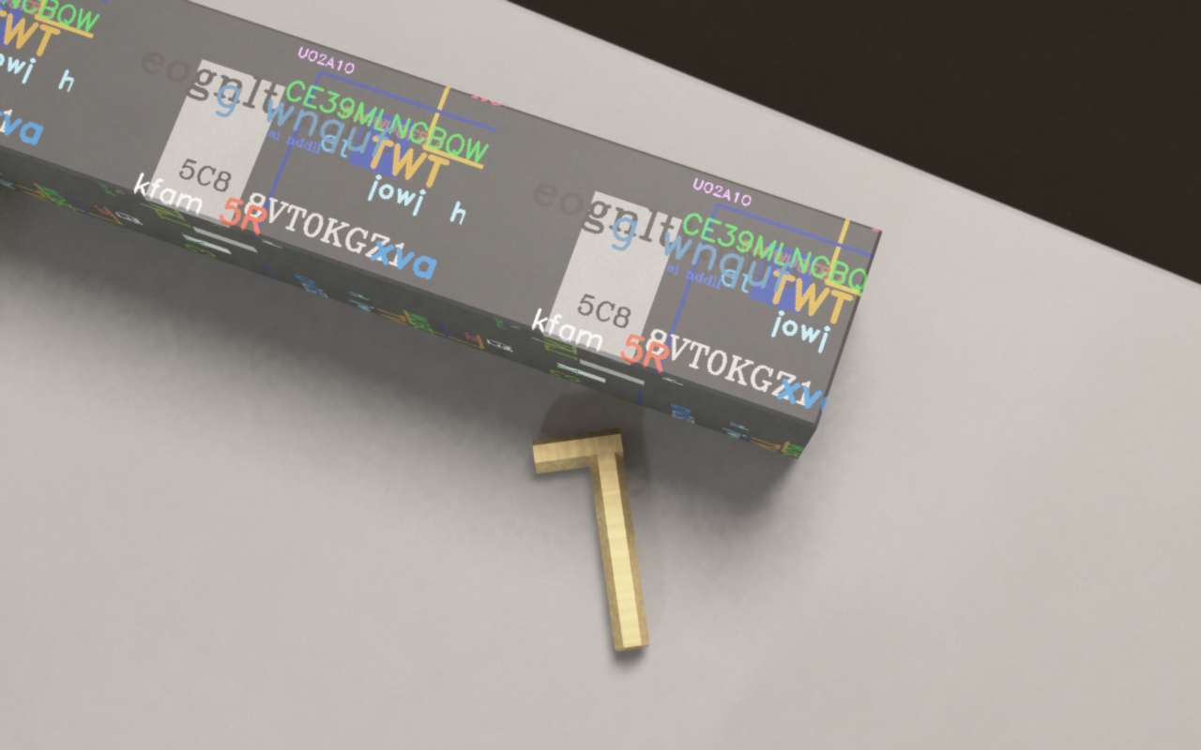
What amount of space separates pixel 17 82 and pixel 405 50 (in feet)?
0.289

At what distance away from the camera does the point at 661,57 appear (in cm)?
120.1

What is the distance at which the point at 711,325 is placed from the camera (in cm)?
35.9

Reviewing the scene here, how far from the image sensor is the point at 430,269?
1.188 ft

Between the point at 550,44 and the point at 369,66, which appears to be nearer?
the point at 369,66

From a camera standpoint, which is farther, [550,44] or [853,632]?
[550,44]

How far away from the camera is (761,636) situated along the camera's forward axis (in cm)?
38.6

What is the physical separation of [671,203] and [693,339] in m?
0.029

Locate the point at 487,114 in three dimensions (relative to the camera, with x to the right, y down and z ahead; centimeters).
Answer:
(-2.3, -5.3, 36.8)

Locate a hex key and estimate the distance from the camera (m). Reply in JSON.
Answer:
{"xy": [610, 523], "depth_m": 0.385}

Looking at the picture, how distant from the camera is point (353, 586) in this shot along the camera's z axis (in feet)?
1.277

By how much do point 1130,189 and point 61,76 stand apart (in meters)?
0.832

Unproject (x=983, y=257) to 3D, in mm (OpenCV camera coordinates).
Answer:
(86, -26, 403)

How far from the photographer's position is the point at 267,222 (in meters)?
0.364

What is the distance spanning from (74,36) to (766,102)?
860mm

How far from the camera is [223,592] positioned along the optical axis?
389mm

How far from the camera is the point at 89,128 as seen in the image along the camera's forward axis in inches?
14.52

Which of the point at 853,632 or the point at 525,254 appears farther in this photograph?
the point at 853,632
